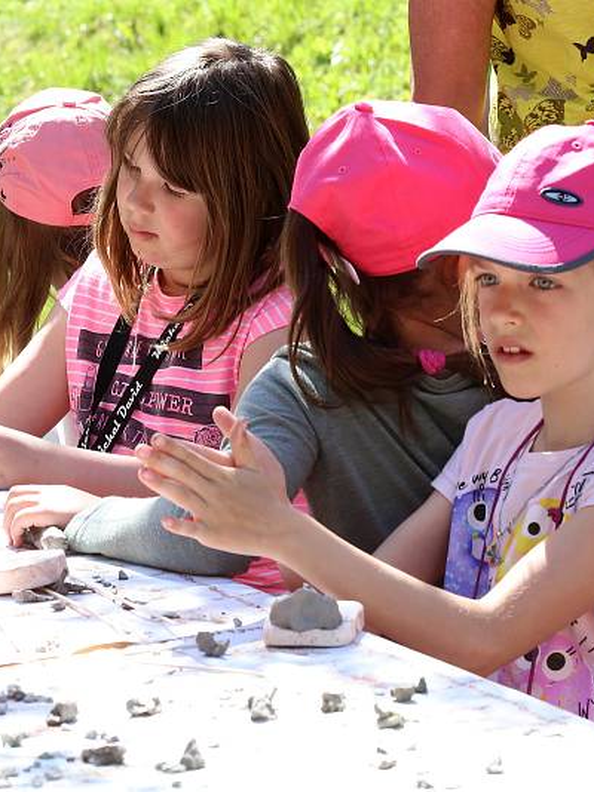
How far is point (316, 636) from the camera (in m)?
2.535
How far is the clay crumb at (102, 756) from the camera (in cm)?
232.2
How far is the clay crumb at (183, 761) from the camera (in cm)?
230.8
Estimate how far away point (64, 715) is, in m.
2.399
